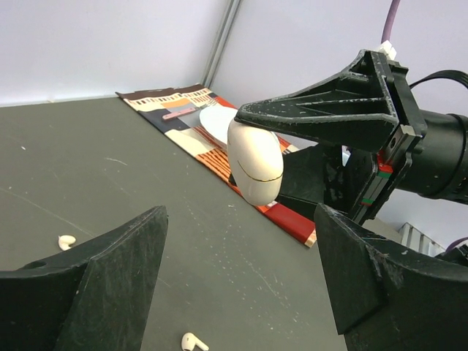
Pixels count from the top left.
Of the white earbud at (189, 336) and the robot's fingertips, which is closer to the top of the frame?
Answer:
The robot's fingertips
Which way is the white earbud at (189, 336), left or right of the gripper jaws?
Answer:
Left
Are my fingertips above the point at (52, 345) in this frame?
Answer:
Yes
